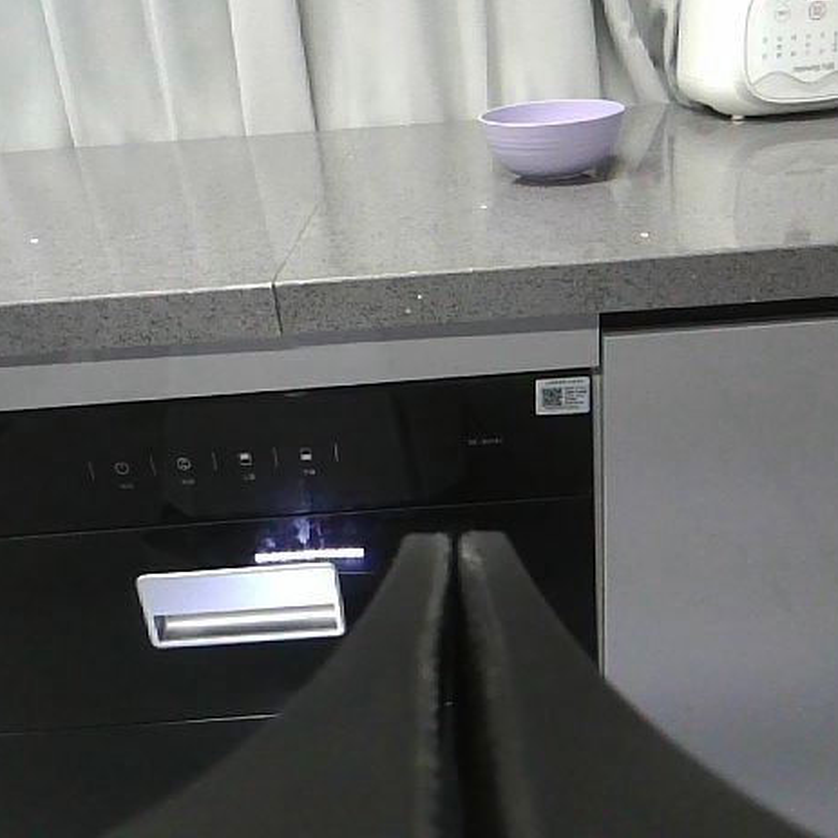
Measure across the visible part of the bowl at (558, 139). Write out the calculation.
Real size ≈ 11.3 cm
Edge pixels: (487, 139), (614, 139)
Apparent size = 614 - 487 = 127 px
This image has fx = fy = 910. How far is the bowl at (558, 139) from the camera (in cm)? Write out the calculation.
Distance = focal length · real size / apparent size = 910 · 11.3 / 127 = 81.0 cm
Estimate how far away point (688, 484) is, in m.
0.714
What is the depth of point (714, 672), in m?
0.798
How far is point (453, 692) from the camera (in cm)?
10.9
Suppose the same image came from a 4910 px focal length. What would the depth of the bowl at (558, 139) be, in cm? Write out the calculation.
Distance = focal length · real size / apparent size = 4910 · 11.3 / 127 = 436.9 cm
